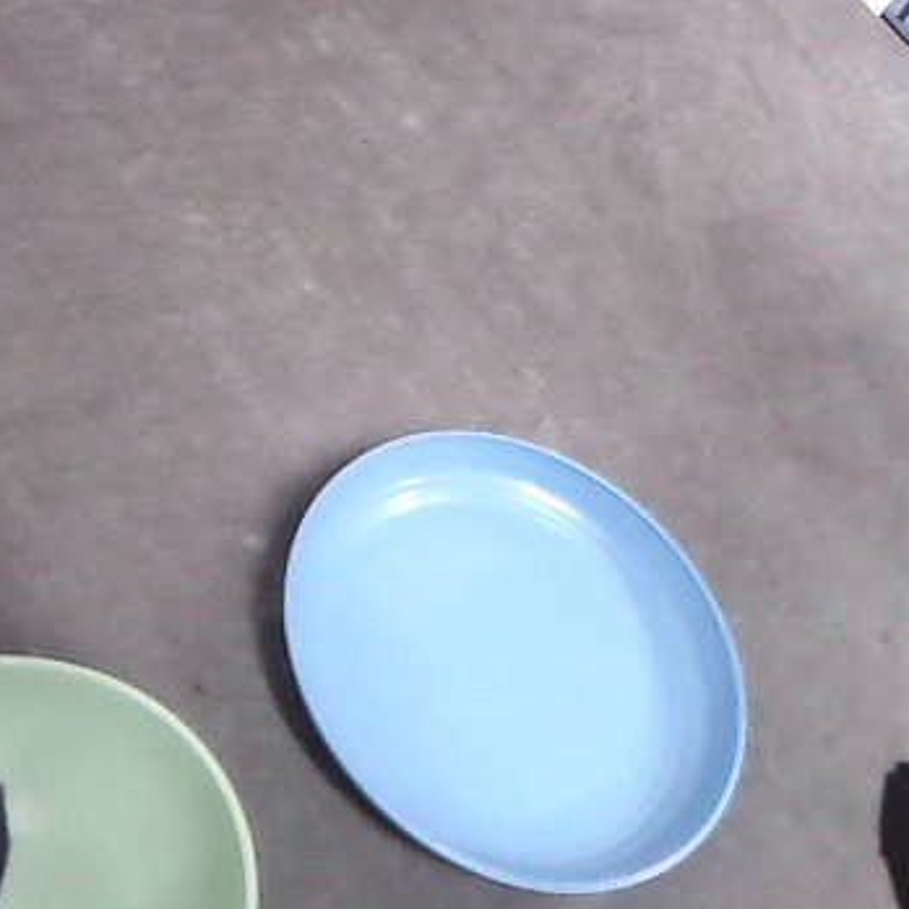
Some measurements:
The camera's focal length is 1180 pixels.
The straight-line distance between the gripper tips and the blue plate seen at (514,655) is 36.5 cm.
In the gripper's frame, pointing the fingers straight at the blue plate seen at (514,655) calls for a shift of 2.6 cm right and 15.1 cm down.
